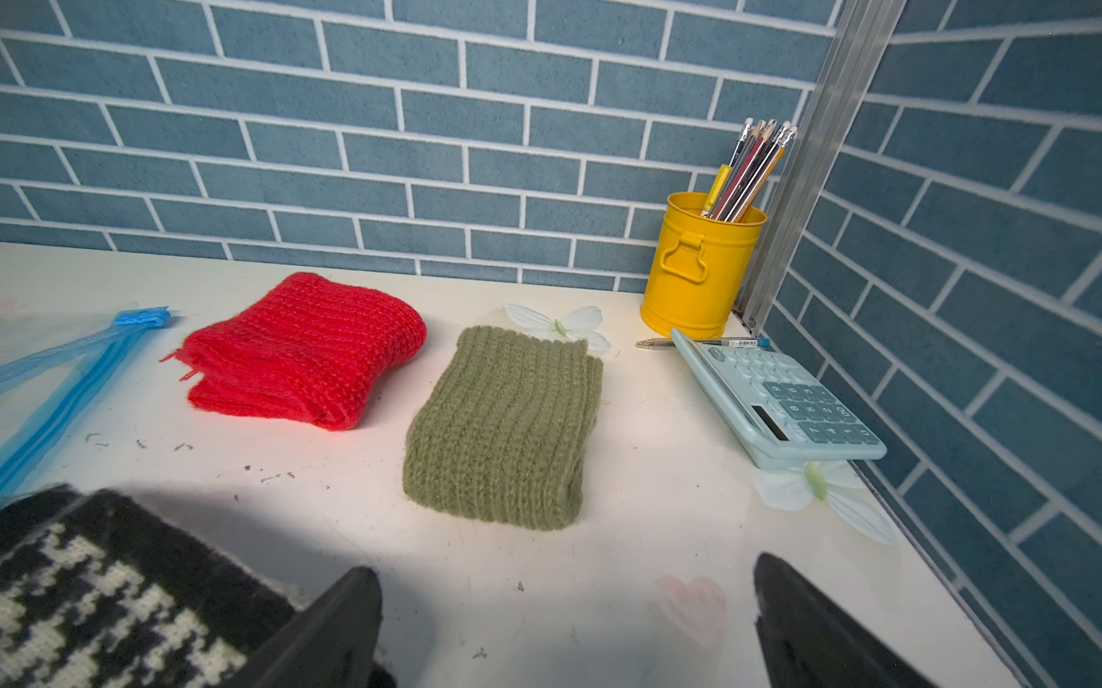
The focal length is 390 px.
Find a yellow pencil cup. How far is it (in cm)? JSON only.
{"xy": [706, 249], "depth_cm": 35.3}
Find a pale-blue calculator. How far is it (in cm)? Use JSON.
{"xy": [790, 421], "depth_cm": 29.0}
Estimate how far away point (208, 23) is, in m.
0.352
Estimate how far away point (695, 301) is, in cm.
38.1
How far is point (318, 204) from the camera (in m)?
0.435
